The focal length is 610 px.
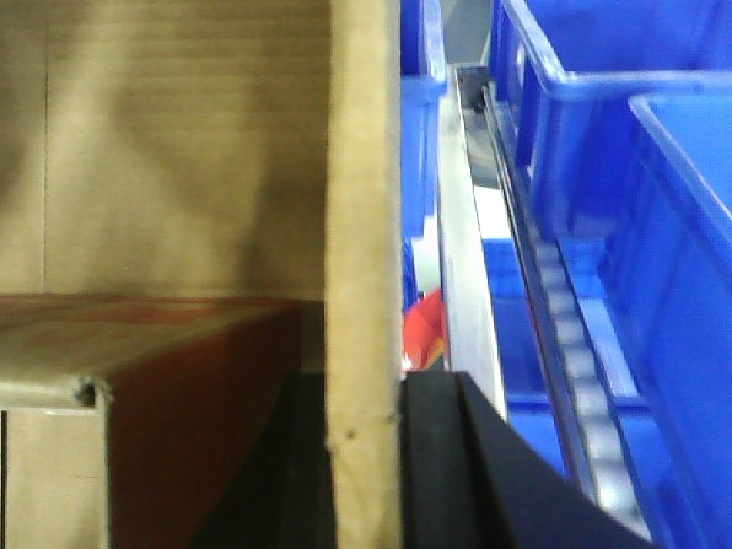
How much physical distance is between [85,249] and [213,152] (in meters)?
0.073

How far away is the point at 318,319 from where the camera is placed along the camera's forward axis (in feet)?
0.922

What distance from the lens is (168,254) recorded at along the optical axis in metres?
0.271

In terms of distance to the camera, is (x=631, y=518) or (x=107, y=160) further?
(x=631, y=518)

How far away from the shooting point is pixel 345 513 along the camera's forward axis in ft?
0.250

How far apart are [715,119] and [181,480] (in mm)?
501

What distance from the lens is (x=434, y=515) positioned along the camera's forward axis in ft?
0.257

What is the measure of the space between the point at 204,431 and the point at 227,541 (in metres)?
0.106

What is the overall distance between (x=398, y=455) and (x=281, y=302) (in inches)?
7.30

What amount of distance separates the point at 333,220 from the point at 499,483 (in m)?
0.039

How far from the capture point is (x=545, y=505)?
7.3cm

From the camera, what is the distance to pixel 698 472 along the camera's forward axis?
0.402 meters

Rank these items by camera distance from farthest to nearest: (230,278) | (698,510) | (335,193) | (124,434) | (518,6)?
(518,6) → (698,510) → (230,278) → (124,434) → (335,193)

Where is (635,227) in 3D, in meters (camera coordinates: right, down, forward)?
(0.230, -0.040, 0.519)

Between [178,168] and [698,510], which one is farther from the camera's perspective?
[698,510]

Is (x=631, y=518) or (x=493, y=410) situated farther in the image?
(x=631, y=518)

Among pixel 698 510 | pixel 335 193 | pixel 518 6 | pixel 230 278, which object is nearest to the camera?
pixel 335 193

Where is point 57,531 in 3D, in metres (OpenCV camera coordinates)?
(-0.132, 0.110, 0.271)

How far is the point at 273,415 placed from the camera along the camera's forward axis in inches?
4.00

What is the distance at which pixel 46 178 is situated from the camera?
0.928ft

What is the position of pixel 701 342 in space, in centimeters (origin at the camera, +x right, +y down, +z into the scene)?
(21.6, 4.3, 39.5)

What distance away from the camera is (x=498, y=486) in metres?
0.077

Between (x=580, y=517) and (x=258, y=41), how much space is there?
24.7 cm
